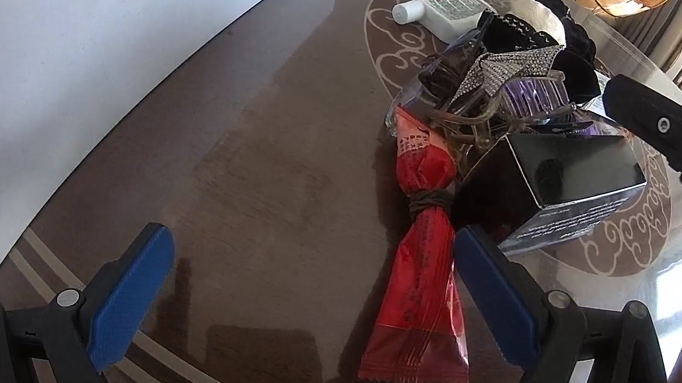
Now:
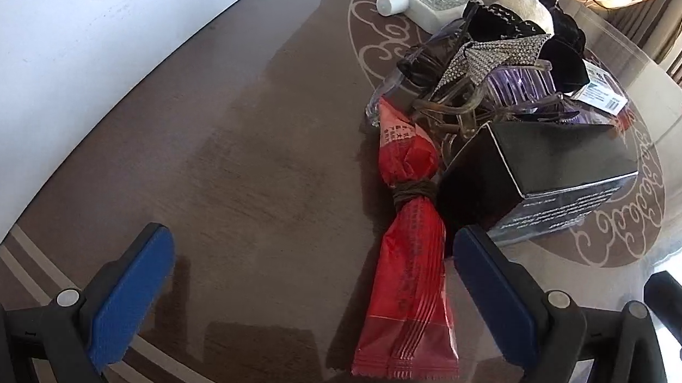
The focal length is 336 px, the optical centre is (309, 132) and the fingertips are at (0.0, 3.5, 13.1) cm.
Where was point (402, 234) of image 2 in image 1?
[413, 244]
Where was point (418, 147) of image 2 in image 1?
[432, 157]
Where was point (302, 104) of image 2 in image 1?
[318, 112]
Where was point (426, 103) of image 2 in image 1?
[442, 113]
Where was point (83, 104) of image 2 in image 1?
[98, 108]
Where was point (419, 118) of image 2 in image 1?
[435, 128]
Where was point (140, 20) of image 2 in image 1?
[157, 25]
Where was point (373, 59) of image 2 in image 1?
[389, 67]
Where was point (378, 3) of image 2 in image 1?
[393, 11]
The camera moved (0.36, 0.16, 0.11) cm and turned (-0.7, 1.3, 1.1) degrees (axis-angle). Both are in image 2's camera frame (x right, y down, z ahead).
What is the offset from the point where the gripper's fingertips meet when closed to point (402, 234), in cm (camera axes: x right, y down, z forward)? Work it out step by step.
Same point in image 1: (413, 244)
Lens distortion: small
With the camera's turn undone = (413, 244) rotated by (0.7, -1.3, -1.1) degrees = (406, 237)
Shift in x = 406 - 402 = 4 px, too small to triangulate
Depth by eye: about 12.1 cm
Right of the camera: about 3.5 cm
Down from the camera: about 3.9 cm
From the fingertips = (right, down, depth) - fingertips = (3.5, 3.9, 12.1) - (0.0, 3.5, 13.1) = (3.5, 0.4, -1.0) cm
Would closing now pinch that exact spot? maybe
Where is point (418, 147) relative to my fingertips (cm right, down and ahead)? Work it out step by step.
Same point in image 1: (432, 157)
Lens distortion: small
With the camera's turn undone = (432, 157) rotated by (0.7, -1.3, -1.1) degrees = (424, 150)
Shift in x = 424 - 418 = 6 px, too small to triangulate
Depth by eye: about 13.9 cm
Right of the camera: about 4.7 cm
Down from the camera: about 0.7 cm
From the fingertips = (right, down, depth) - fingertips = (4.7, 0.7, 13.9) - (0.0, 3.5, 13.1) = (4.7, -2.8, 0.8) cm
Would closing now pinch that exact spot? no
